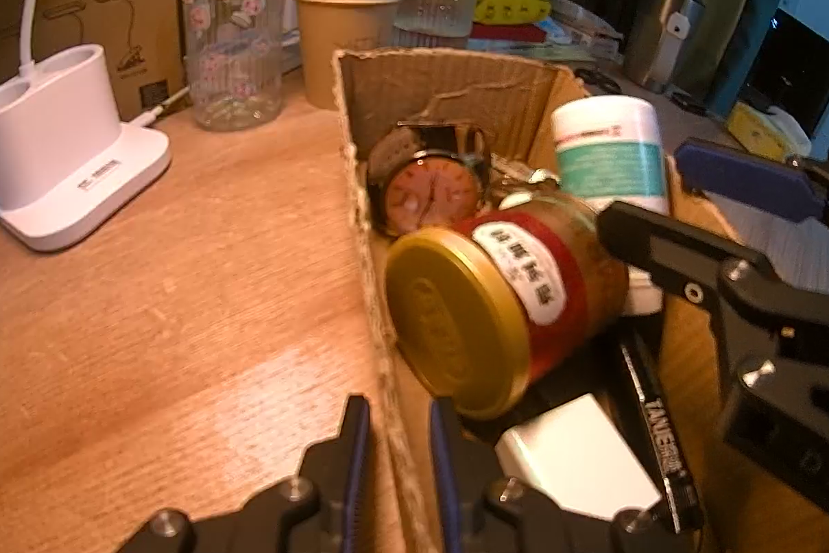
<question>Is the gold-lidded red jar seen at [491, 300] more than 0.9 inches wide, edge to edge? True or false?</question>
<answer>True</answer>
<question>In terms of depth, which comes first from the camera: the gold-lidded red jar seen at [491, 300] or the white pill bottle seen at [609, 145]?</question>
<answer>It's the gold-lidded red jar.</answer>
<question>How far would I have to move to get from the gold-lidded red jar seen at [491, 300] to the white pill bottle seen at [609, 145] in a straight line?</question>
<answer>Roughly 3 inches in a straight line.</answer>
